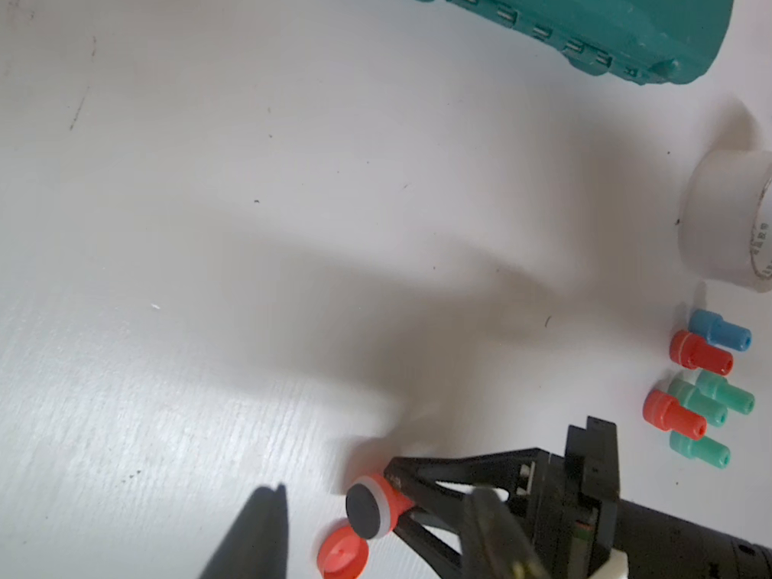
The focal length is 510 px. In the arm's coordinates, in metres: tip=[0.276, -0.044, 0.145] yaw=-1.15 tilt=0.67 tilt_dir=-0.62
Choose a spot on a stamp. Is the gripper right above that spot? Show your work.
Stamp: at (372, 506)
Spot straight below the gripper: (189, 317)
Error right in the picture ≈ 0.078 m
Error up in the picture ≈ -0.102 m
Picture right, in the arm's axes = (cos(yaw), sin(yaw)) = (cos(-1.15), sin(-1.15)) = (0.408, -0.913)
Picture up, in the arm's axes = (-sin(yaw), cos(yaw)) = (0.913, 0.408)
Move = error right × picture right + error up × picture up = 0.078 × (0.408, -0.913) + (-0.102) × (0.913, 0.408) = (-0.061, -0.113) m
New position = tip + move = (0.276, -0.044) + (-0.061, -0.113) = (0.215, -0.157) m
Distance to move = √((-0.061)² + (-0.113)²) = 0.128 m
Lined up (within 0.02 m)? 0.128 ≥ 0.02, so no
